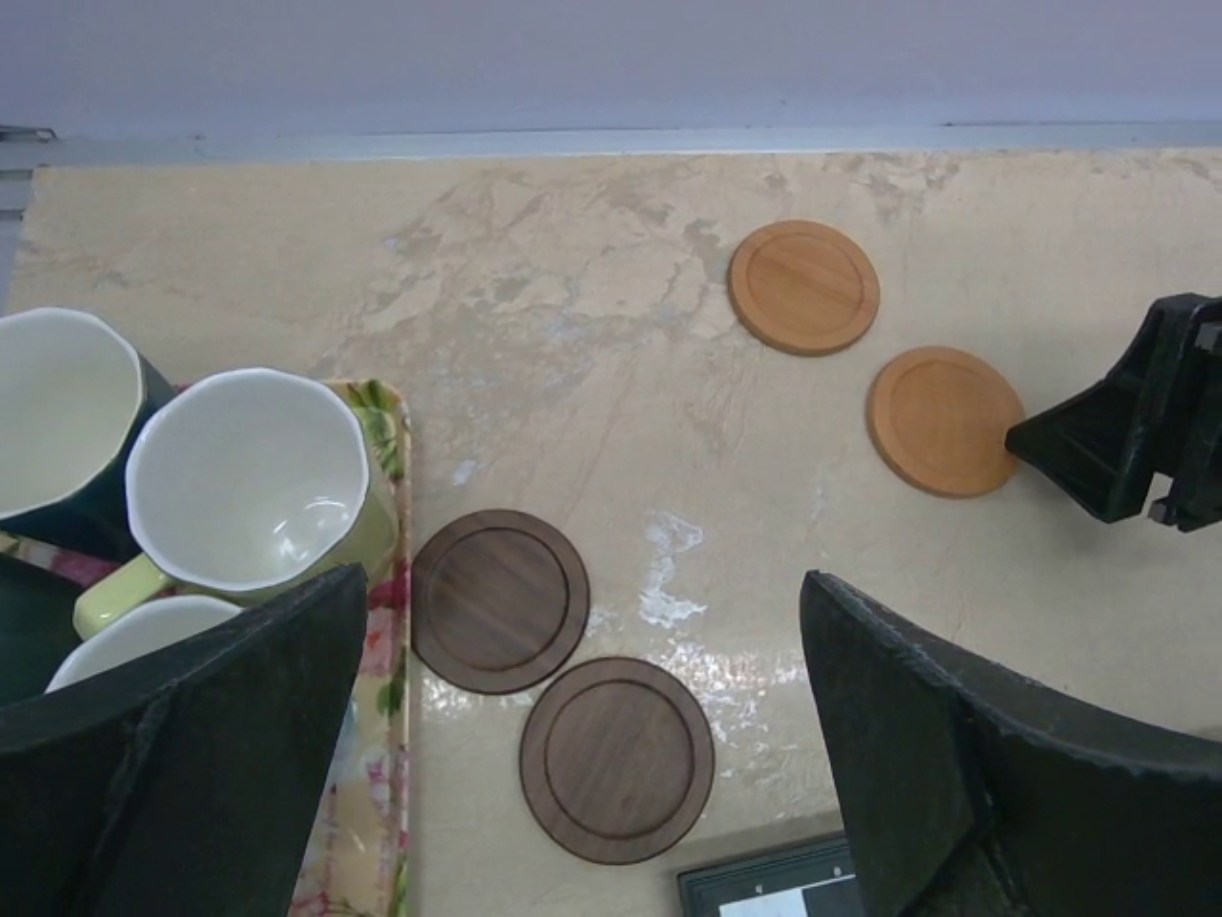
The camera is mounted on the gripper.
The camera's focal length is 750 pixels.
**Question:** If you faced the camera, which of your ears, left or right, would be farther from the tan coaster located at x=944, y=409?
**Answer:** right

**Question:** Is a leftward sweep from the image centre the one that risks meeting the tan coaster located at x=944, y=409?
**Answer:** no

